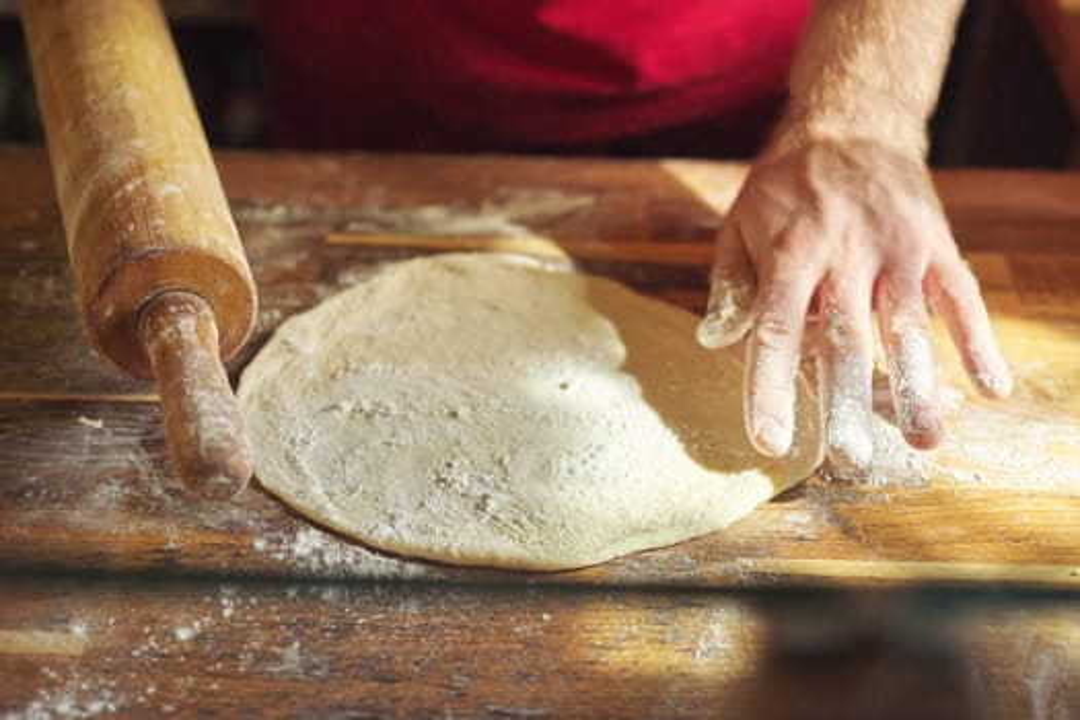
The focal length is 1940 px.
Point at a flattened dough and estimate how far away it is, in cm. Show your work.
Pixel: (507, 416)
Edge pixels: (239, 391), (819, 445)
Apparent size = √((819 - 239)² + (445 - 391)²) = 583 px
Physical size ≈ 28.0 cm
Distance from the camera = focal length · physical size / apparent size = 1940 · 28.0 / 583 = 93.2 cm
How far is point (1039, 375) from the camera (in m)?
0.984
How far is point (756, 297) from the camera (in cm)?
96.4
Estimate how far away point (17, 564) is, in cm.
86.6
